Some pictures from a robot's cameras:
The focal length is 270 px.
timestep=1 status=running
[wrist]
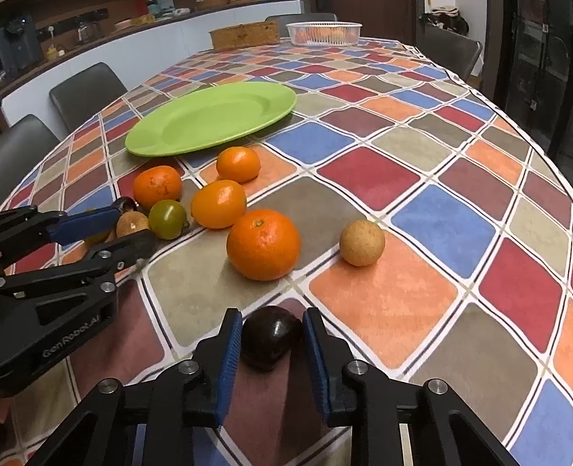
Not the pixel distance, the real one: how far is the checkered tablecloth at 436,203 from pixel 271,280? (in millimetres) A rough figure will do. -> 139 mm.
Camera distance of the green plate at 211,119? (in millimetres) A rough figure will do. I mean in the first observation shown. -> 320 mm.
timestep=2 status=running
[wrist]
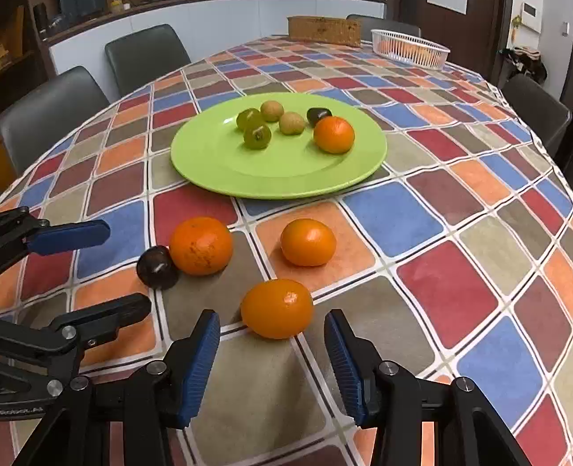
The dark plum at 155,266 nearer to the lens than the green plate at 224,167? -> Yes.
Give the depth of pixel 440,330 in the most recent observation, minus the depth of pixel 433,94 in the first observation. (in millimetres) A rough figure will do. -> -225 mm.
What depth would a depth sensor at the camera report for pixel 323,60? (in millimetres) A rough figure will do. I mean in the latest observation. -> 571 mm.
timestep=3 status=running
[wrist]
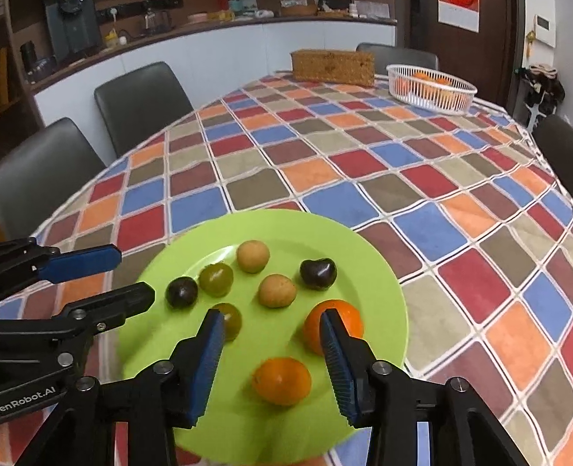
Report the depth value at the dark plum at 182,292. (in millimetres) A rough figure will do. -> 194 mm.
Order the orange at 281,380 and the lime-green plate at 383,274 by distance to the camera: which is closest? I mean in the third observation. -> The orange.
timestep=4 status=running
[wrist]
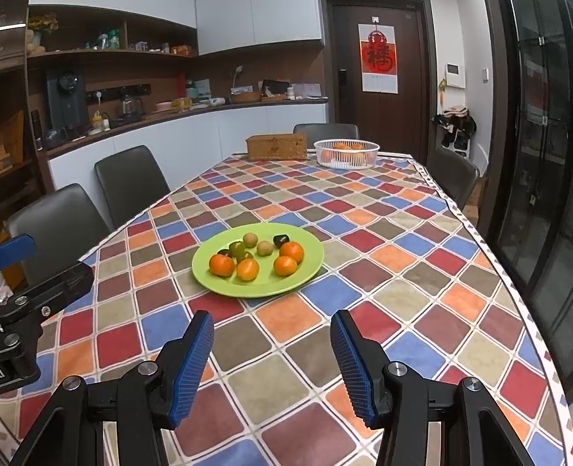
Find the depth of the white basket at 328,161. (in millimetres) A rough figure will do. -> 991 mm.
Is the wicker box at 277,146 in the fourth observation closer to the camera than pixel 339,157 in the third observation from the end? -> No.
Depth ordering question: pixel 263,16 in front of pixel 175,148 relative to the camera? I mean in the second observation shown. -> No.
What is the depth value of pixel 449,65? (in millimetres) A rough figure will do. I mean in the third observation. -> 1542 mm.
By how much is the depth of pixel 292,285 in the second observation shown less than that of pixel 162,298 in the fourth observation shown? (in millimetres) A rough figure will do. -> 247 mm.
